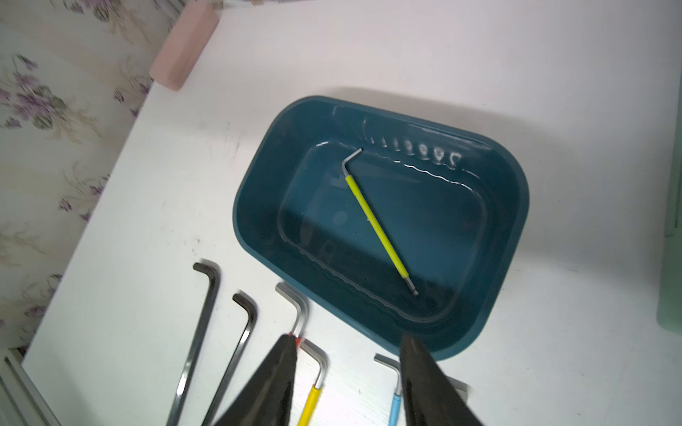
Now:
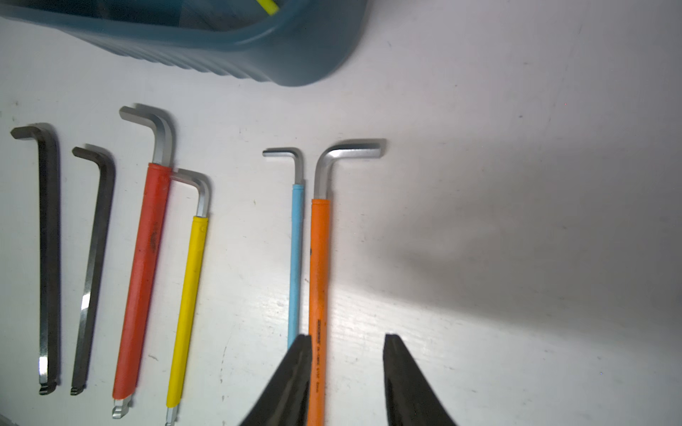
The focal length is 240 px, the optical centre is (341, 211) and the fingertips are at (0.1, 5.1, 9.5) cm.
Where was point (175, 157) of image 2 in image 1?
[305, 329]
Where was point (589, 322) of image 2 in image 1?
out of view
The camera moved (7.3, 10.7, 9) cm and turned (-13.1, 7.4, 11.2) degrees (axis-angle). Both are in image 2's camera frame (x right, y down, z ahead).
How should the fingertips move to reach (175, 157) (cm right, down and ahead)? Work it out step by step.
Same point in image 1: (305, 329)
Lens distortion: small, but non-square pixels can throw off triangulation
Depth ≈ 18.6 cm
Right of the camera ≈ -13.0 cm
Down from the camera ≈ -4.0 cm
Offset = (right, down, depth) − fingertips = (-13.0, -4.0, 18.6) − (0.1, 5.1, 9.5) = (-13.1, -9.1, 9.1) cm
Would closing now pinch that exact spot? no
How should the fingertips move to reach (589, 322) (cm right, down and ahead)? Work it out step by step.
Same point in image 1: out of view, so can't triangulate
Depth ≈ 12.3 cm
Right of the camera ≈ 12.8 cm
Down from the camera ≈ 5.3 cm
Offset = (right, down, depth) − fingertips = (12.8, 5.3, 12.3) − (0.1, 5.1, 9.5) = (12.7, 0.2, 2.8) cm
Would closing now pinch that exact spot? no
